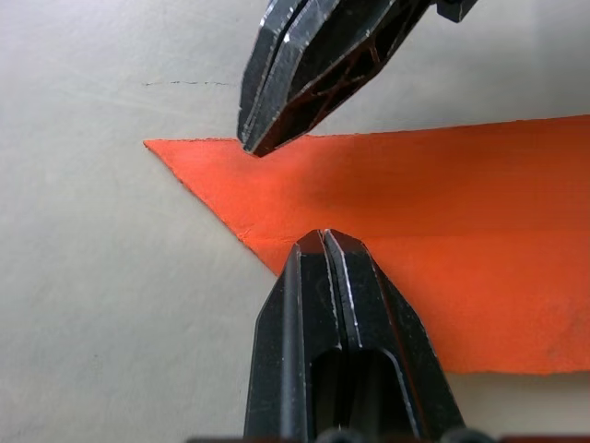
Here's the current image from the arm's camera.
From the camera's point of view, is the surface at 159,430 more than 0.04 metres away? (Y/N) Y
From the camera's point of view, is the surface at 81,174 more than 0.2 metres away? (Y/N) N
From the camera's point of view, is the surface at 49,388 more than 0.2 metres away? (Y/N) N
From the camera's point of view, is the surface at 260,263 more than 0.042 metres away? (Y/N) Y
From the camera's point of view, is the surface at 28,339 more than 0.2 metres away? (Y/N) N
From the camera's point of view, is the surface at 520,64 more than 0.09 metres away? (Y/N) Y
